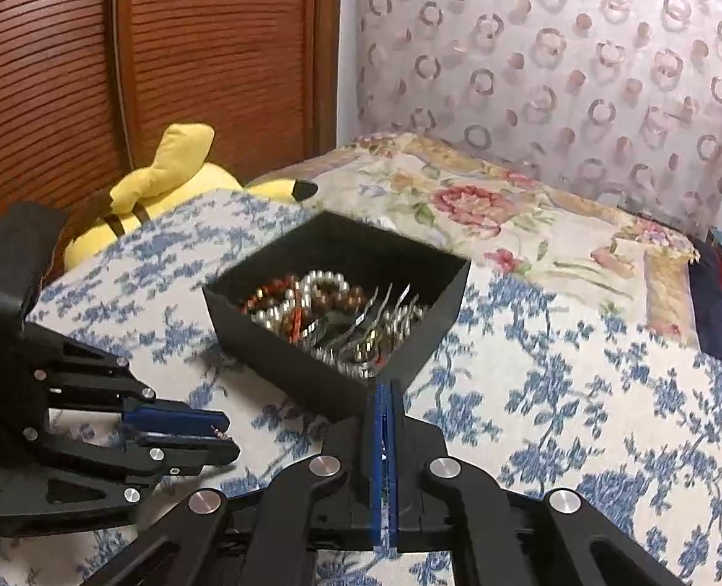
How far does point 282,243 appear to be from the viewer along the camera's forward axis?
10.93 inches

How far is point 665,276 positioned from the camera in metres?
0.825

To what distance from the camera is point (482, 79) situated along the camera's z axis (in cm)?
172.6

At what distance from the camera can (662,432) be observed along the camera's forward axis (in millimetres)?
194

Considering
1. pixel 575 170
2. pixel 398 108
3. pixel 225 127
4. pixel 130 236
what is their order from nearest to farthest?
pixel 130 236
pixel 225 127
pixel 575 170
pixel 398 108

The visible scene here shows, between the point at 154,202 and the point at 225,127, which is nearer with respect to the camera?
the point at 154,202

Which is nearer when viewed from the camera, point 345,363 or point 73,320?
point 345,363

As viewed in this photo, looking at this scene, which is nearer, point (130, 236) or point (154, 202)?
point (130, 236)

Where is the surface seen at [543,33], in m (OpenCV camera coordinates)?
(0.888, -1.308, 1.416)

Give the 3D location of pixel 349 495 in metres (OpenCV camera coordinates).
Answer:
(-0.003, 0.043, 0.074)

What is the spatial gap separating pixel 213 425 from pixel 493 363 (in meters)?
0.187

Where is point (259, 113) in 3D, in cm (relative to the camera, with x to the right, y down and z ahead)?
(-33.1, -57.2, 109.8)

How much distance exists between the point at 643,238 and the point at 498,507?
1287 mm

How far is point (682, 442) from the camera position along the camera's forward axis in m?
0.183

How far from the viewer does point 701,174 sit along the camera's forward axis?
1278 millimetres

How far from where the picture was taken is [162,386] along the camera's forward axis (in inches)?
9.25

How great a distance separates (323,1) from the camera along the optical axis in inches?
42.33

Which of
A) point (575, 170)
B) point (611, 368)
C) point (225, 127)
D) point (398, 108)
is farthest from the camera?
point (398, 108)

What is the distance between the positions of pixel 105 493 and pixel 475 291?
298 mm

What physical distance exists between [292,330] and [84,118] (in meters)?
0.837

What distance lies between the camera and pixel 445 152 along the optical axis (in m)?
1.343

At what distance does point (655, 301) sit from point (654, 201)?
1.229 meters

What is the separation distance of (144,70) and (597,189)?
2.049m
